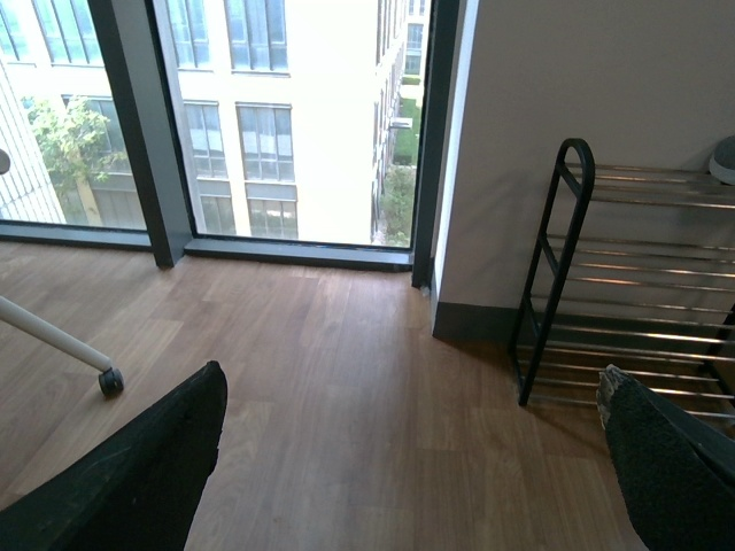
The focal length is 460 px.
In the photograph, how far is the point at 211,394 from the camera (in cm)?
8.9

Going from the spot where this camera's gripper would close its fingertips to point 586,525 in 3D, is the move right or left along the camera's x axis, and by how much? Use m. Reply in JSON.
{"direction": "right", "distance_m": 0.319}

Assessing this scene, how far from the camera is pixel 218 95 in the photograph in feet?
3.868

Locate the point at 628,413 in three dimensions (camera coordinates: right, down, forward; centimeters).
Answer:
(5.0, 2.5, 8.7)

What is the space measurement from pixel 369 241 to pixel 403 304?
26.1cm

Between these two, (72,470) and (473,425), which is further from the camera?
(473,425)

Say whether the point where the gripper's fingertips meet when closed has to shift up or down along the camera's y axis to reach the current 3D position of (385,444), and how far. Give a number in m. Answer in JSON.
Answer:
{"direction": "down", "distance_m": 0.265}

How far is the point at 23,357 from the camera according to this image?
1.002 meters

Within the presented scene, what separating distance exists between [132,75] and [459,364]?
3.241ft

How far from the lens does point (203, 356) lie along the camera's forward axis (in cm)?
100.4

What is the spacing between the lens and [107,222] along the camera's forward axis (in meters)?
1.434

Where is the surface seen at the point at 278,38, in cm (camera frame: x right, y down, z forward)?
(-21.1, -57.6, 108.0)

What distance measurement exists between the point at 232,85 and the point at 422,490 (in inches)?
40.56

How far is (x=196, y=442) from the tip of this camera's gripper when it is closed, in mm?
45

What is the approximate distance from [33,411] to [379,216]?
911 mm

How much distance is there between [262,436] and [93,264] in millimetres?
890

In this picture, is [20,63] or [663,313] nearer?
[663,313]

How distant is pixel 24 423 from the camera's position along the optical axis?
0.852m

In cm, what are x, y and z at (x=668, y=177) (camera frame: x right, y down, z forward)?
(49.3, -17.0, 74.3)

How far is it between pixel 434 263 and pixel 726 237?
23.13 inches

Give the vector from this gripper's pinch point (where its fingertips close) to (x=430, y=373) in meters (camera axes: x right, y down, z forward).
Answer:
(0.121, 0.170, 0.851)

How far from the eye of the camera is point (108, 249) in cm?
143.3

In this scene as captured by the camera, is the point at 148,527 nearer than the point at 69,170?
Yes

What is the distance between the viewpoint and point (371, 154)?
3.932 ft

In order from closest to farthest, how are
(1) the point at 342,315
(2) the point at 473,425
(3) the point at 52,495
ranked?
(3) the point at 52,495 < (2) the point at 473,425 < (1) the point at 342,315

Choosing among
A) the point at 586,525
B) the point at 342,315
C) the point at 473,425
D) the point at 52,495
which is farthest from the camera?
the point at 342,315

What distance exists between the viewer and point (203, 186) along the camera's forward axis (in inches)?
52.61
